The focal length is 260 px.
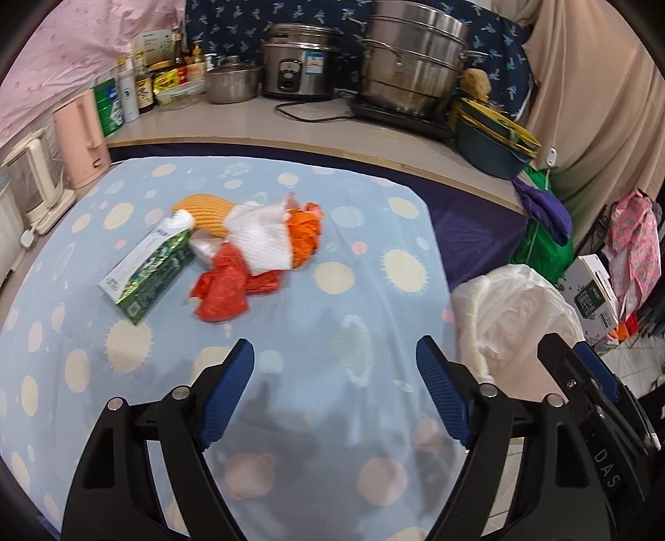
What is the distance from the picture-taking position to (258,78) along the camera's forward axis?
598 mm

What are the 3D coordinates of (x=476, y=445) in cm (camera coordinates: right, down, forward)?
(3.8, 4.7, 4.9)

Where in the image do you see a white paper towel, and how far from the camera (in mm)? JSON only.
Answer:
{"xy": [260, 239], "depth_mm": 235}

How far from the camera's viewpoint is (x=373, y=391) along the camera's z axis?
212mm

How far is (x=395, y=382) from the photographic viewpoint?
22.0 cm

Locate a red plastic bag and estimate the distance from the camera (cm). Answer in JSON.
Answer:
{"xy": [227, 291], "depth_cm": 22.0}

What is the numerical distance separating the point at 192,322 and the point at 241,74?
0.708 m

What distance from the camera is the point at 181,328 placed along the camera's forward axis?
0.707 ft

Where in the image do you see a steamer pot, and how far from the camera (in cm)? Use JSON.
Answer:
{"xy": [412, 71], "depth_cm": 44.7}

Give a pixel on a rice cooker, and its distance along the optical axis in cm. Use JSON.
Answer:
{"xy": [299, 71], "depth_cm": 55.5}

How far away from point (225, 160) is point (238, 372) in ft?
1.446

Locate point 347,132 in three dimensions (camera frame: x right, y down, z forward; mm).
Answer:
(32, -302, 504)

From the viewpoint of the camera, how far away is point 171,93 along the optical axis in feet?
1.700

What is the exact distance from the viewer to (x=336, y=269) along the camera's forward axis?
11.54 inches

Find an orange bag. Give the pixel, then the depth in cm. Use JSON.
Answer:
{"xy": [306, 235], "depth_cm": 25.1}

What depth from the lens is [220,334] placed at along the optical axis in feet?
0.726

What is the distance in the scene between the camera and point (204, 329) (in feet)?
0.724

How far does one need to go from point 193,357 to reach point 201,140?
17.93 inches

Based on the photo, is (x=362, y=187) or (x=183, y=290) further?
(x=362, y=187)

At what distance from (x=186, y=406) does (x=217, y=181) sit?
38.7cm

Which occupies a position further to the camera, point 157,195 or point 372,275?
point 157,195

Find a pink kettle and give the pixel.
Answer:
(81, 140)

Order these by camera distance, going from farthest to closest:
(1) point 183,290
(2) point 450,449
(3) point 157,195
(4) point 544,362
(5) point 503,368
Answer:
(5) point 503,368 → (3) point 157,195 → (1) point 183,290 → (2) point 450,449 → (4) point 544,362
